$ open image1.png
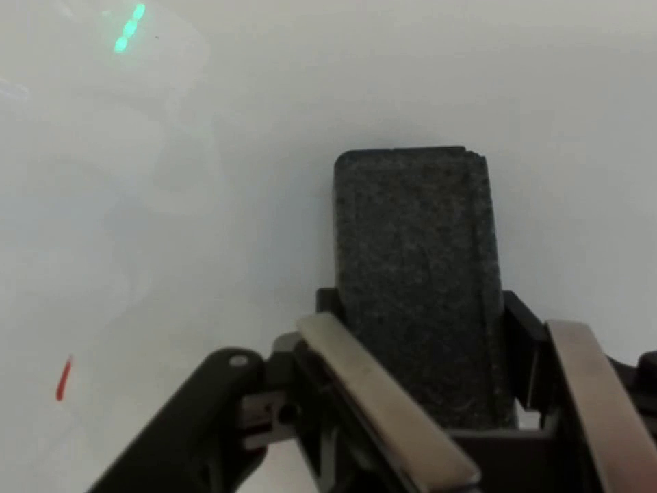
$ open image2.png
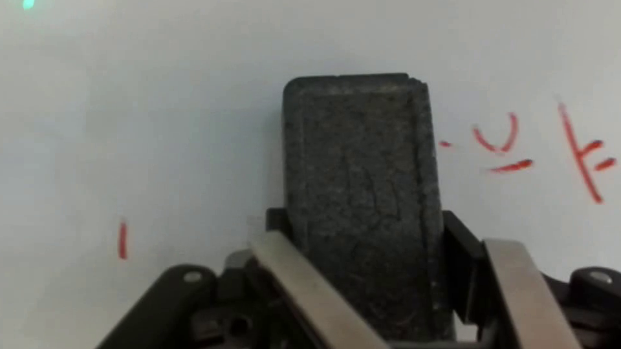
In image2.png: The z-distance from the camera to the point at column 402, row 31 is twenty-one centimetres.
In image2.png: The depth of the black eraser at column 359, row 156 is sixteen centimetres.
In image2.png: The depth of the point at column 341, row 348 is eight centimetres.
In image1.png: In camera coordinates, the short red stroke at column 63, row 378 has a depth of nineteen centimetres.
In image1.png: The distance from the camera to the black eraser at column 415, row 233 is fifteen centimetres.
